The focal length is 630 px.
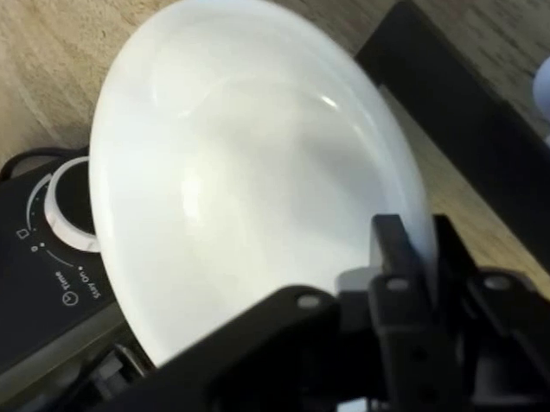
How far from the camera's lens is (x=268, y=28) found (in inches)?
6.41

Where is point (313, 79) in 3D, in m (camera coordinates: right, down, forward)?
(0.010, -0.034, 0.168)

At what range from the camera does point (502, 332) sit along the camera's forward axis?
10.8 centimetres

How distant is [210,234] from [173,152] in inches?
1.19

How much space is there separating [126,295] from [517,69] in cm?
15.6

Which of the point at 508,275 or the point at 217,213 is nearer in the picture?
the point at 508,275

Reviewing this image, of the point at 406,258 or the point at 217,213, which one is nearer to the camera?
the point at 406,258

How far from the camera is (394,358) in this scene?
0.316 ft

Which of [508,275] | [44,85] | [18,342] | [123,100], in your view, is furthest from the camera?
[44,85]

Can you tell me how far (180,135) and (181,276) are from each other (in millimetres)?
49

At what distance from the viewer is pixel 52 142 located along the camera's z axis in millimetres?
412

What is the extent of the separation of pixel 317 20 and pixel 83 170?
0.120 metres

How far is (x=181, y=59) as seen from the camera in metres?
0.188

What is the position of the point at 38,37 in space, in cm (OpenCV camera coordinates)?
(-14.0, -10.0, 37.8)

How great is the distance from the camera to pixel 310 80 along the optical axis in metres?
0.170

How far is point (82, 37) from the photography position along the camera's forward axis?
35.3cm

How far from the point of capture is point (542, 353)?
0.317 ft

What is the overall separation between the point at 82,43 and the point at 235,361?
29.6cm

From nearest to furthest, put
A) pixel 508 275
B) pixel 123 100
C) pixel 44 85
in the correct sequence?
pixel 508 275, pixel 123 100, pixel 44 85

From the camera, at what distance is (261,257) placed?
0.679 ft

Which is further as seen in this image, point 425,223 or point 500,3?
point 500,3

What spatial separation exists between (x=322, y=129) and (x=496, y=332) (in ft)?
0.277

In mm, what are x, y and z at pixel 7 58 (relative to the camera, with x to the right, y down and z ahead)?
(-169, -94, 405)
